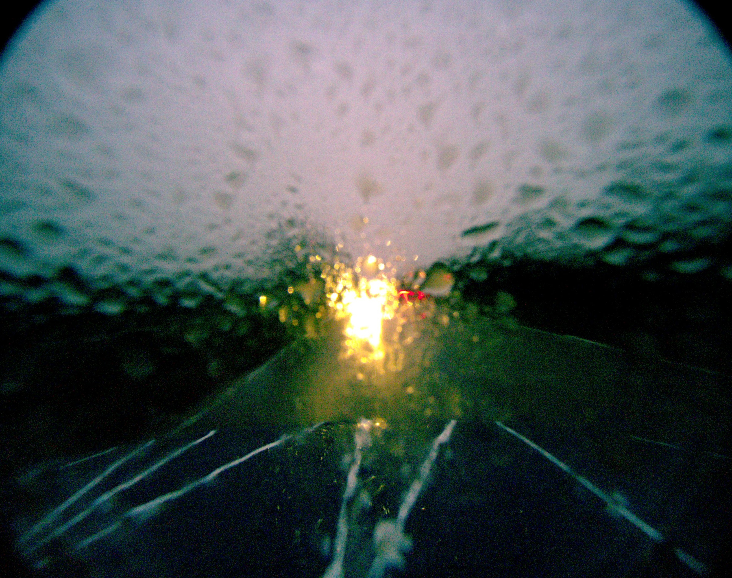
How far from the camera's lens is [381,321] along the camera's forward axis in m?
12.8

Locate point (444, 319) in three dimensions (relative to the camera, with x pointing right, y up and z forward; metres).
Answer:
(3.87, -1.37, 12.89)

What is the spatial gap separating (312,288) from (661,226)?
32177 mm

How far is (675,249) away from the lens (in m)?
8.69

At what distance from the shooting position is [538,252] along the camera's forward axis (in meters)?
19.8

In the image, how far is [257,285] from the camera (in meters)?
19.5

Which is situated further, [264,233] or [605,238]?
[264,233]

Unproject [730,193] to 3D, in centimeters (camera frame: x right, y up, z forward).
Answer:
(1097, 298, 777)

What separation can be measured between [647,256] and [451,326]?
7.49m

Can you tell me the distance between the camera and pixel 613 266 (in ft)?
35.5

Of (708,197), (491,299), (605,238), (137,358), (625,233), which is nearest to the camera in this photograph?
(137,358)

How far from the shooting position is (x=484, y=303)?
66.3ft

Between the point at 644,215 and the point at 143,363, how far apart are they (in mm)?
18338

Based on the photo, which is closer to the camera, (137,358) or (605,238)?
(137,358)

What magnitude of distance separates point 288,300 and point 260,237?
539 cm

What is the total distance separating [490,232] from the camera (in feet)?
71.0

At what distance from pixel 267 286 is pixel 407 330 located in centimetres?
1473

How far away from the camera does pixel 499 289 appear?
2021 cm

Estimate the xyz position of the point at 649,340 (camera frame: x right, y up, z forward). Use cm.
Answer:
(837, -145, 764)

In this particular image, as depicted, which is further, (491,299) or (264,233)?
(491,299)

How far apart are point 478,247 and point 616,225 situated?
16.1m

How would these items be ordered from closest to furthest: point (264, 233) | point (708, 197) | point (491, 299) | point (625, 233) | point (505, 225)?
point (708, 197), point (625, 233), point (264, 233), point (491, 299), point (505, 225)

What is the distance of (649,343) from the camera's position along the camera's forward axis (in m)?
7.41
